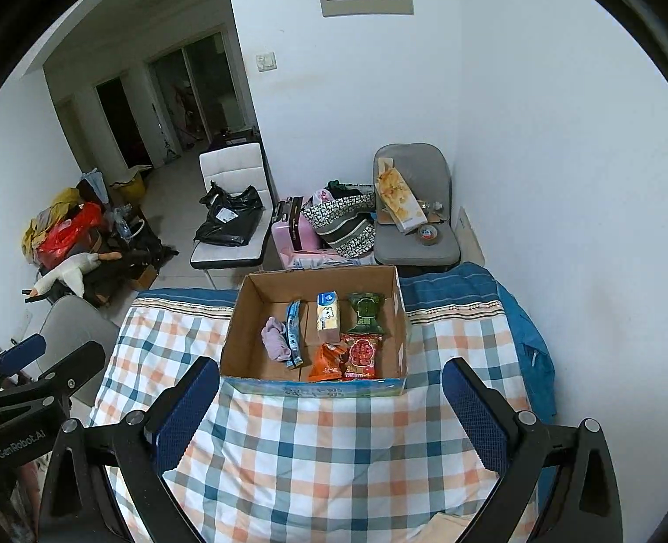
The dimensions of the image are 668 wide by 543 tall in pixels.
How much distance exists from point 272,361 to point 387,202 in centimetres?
94.3

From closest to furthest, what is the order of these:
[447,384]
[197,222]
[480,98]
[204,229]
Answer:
1. [447,384]
2. [480,98]
3. [204,229]
4. [197,222]

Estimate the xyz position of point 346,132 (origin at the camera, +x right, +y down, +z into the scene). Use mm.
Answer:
(65, -685, 1206)

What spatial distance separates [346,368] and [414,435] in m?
0.19

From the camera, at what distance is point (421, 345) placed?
53.1 centimetres

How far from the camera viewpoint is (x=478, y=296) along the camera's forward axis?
22.61 inches

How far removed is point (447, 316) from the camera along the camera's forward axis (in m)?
0.56

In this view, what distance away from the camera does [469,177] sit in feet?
3.40

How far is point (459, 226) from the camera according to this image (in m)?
1.19

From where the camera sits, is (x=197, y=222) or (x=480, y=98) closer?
(x=480, y=98)

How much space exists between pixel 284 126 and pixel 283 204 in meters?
0.42

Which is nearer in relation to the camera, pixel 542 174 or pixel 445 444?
pixel 445 444

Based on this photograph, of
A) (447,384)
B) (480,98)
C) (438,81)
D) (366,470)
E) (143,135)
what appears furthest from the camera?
(143,135)

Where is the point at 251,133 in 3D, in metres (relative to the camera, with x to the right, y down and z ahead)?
(-1.191, -2.020, 3.468)

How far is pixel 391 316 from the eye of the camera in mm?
599

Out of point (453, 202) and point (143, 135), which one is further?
point (143, 135)

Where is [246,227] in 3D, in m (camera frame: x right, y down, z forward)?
(-0.459, -0.235, 1.371)

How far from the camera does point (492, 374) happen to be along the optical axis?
465 millimetres

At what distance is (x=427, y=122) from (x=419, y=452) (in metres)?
1.29

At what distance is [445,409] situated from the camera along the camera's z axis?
44.6cm

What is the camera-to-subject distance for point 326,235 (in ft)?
4.16

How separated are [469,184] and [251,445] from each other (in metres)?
1.22

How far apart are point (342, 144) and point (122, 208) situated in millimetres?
2137
